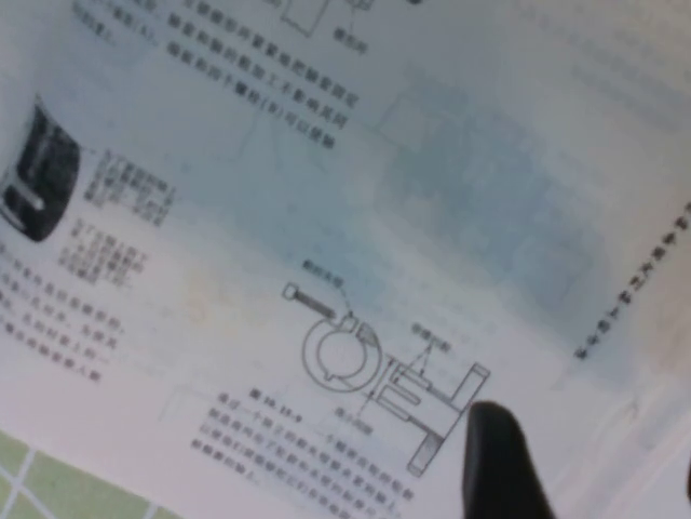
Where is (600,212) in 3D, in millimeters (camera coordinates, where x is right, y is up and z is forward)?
(59, 14, 150)

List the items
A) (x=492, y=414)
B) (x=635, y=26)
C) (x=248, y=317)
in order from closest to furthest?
(x=492, y=414)
(x=635, y=26)
(x=248, y=317)

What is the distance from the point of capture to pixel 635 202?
148 millimetres

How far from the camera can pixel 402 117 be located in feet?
0.496

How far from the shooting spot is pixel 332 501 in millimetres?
176

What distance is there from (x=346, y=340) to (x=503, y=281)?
0.041 m

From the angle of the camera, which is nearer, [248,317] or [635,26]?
[635,26]

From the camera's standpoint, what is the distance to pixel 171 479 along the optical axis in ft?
0.597

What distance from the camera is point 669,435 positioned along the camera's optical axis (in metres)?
0.153

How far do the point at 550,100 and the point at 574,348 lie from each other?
58mm

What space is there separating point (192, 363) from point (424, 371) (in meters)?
0.061

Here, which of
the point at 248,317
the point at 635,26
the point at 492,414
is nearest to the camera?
the point at 492,414

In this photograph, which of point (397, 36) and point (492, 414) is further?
point (397, 36)

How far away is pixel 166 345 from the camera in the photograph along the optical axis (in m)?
0.172

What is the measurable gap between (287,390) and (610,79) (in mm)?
107

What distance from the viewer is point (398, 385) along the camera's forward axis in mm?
166

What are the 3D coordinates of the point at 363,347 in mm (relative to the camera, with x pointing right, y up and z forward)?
(5, -19, 165)

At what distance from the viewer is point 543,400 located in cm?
16.0

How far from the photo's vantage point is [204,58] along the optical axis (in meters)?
0.156

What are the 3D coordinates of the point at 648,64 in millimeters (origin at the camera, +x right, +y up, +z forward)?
(66, 45, 143)

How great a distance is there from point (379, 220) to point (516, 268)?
35mm
